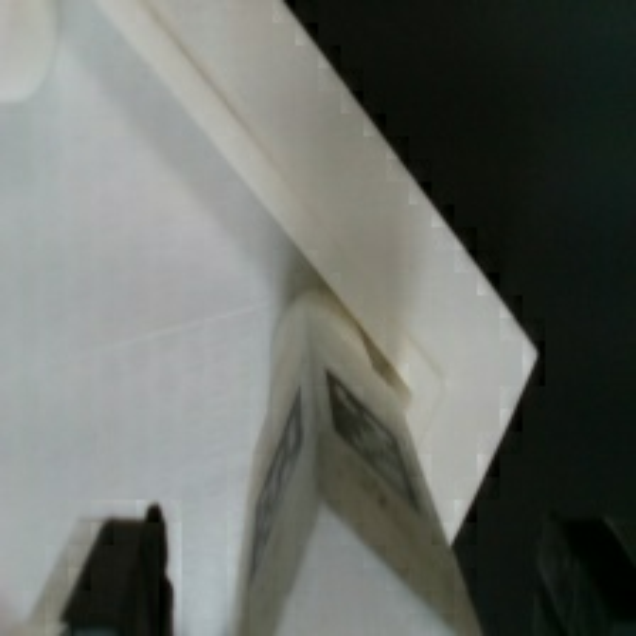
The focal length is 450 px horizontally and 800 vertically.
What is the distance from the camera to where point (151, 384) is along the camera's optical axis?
0.493 feet

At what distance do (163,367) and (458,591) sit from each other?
0.107 meters

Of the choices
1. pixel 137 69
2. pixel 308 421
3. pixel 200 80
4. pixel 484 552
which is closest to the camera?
pixel 308 421

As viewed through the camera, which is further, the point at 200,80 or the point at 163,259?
the point at 163,259

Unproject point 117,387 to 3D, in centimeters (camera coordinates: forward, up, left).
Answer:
(14.9, -1.4, 6.8)

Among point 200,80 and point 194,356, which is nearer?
point 200,80

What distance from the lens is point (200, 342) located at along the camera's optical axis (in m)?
0.150

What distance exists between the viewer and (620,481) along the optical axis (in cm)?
17.2

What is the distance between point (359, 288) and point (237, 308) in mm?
46

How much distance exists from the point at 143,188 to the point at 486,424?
4.44 inches

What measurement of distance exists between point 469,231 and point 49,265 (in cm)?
13.7

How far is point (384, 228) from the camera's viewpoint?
0.404 ft

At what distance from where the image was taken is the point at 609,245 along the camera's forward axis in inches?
6.22

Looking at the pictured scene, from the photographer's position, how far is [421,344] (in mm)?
129

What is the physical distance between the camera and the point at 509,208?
0.153 m

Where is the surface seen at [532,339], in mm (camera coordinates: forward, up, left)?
(160, -5, -75)

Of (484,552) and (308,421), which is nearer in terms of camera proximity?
(308,421)

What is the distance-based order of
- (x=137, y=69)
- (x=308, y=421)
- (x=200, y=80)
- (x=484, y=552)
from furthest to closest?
(x=484, y=552) > (x=137, y=69) > (x=200, y=80) > (x=308, y=421)

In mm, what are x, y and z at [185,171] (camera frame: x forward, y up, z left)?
(141, 25, 43)

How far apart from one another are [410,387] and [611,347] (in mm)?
86

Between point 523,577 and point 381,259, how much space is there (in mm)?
103

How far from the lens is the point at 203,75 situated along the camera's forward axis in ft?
0.375

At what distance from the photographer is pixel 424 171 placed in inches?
5.85
